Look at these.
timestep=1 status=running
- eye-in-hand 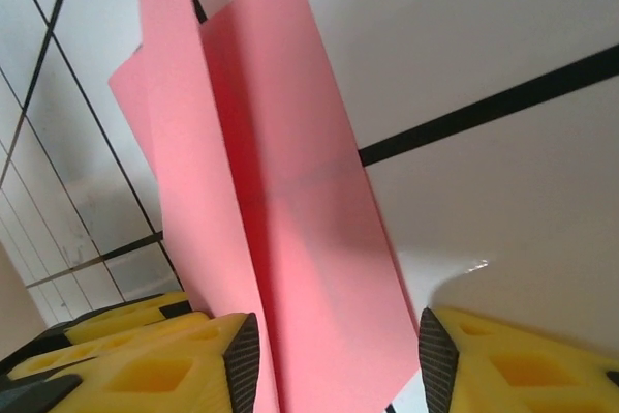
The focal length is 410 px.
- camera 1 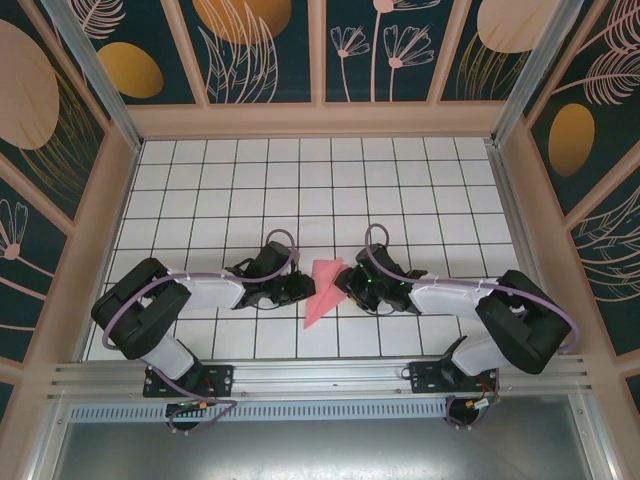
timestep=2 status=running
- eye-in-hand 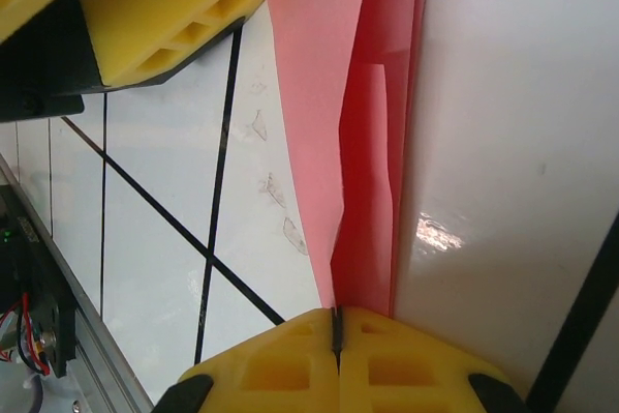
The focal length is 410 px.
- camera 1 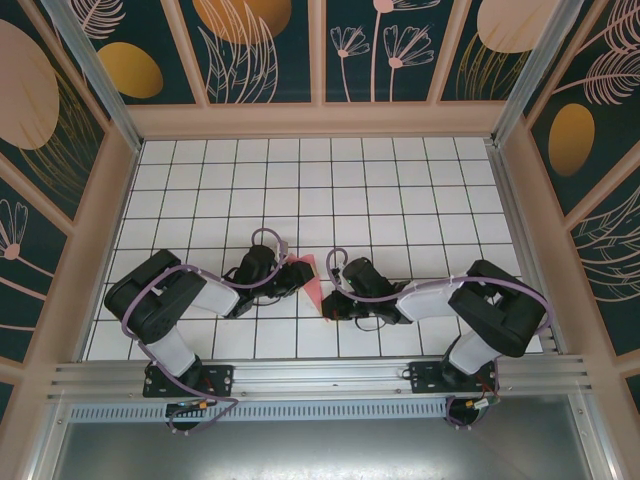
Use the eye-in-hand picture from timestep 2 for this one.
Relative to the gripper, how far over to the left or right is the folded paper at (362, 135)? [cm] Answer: right 0.4 cm
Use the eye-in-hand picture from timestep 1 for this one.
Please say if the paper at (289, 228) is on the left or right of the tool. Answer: left
